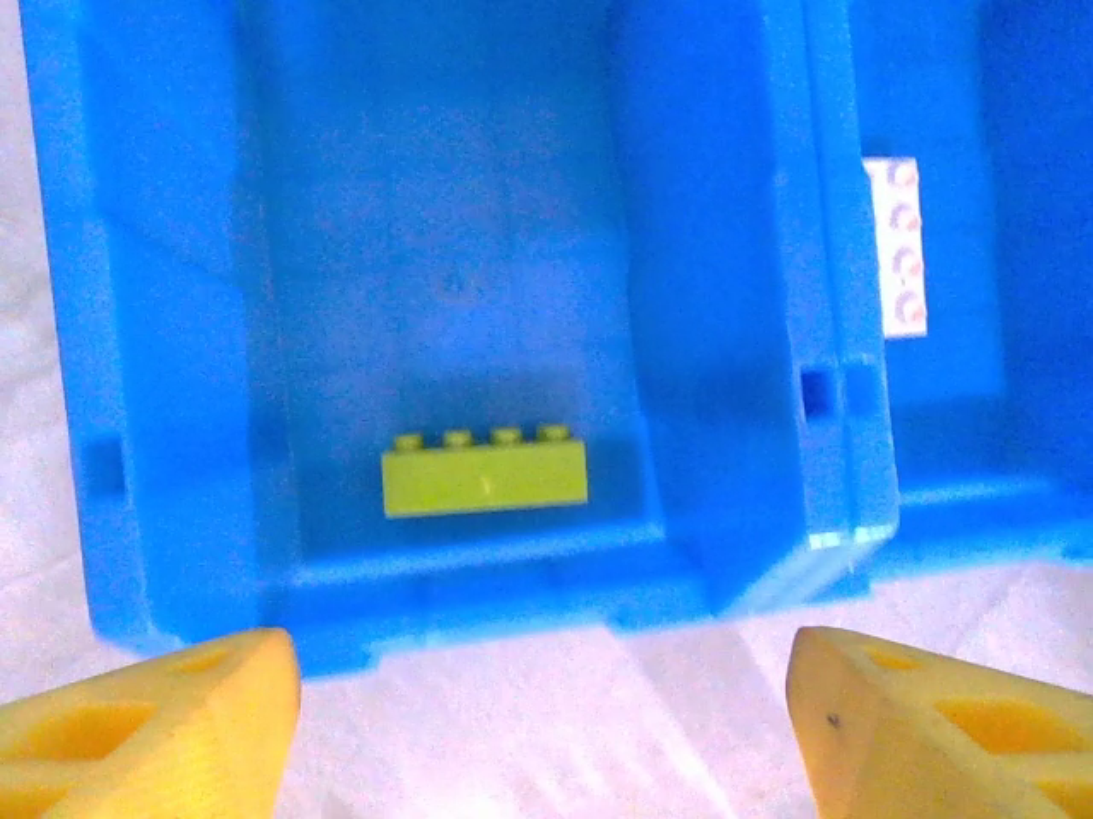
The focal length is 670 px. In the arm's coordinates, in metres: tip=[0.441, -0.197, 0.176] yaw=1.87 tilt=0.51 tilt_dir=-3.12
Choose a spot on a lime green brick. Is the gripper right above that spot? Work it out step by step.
Lime green brick: pixel (485, 476)
Spot straight below the gripper: (474, 526)
Gap right in the image ≈ 0.002 m
Gap up in the image ≈ 0.019 m
Image right, in the arm's axes = (cos(yaw), sin(yaw)) = (cos(1.87), sin(1.87)) = (-0.295, 0.956)
Image up, in the arm's axes = (-sin(yaw), cos(yaw)) = (-0.956, -0.295)
Move = gap right × image right + gap up × image up = 0.002 × (-0.295, 0.956) + 0.019 × (-0.956, -0.295) = (-0.019, -0.004) m
Target = tip + move = (0.441, -0.197) + (-0.019, -0.004) = (0.422, -0.201) m
Distance to move = √((-0.019)² + (-0.004)²) = 0.019 m
Lined up (within 0.02 m)? 0.019 < 0.02, so yes
